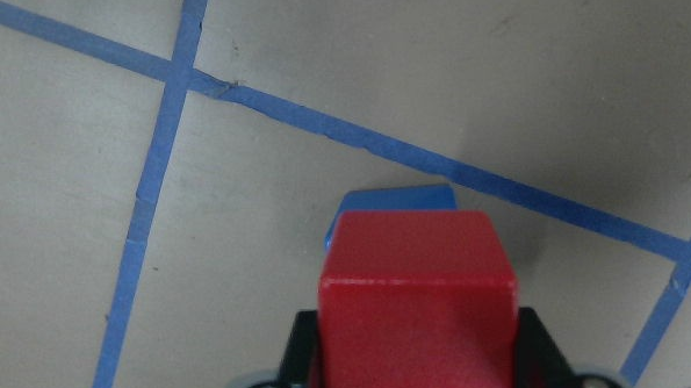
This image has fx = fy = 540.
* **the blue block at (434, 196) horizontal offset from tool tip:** Right by 0.013 m.
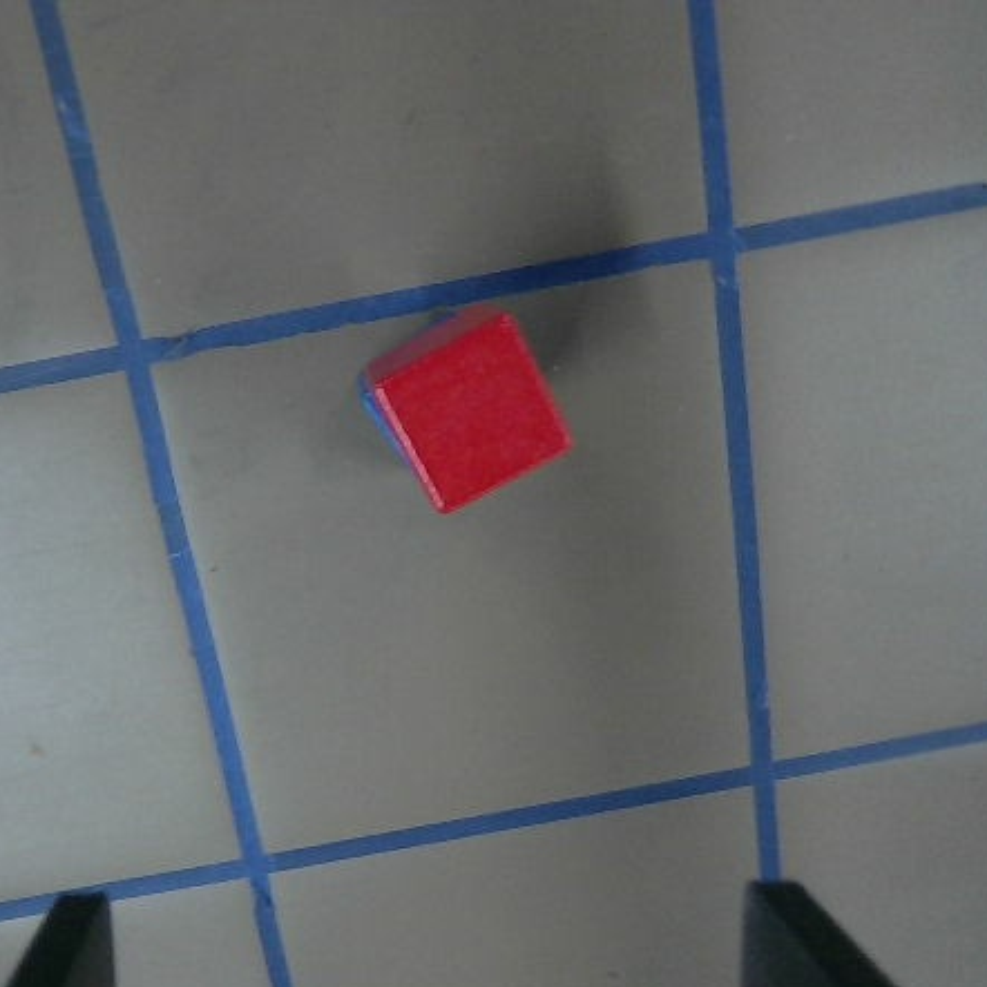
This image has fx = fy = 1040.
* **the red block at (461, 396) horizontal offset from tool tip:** Right by 0.028 m.
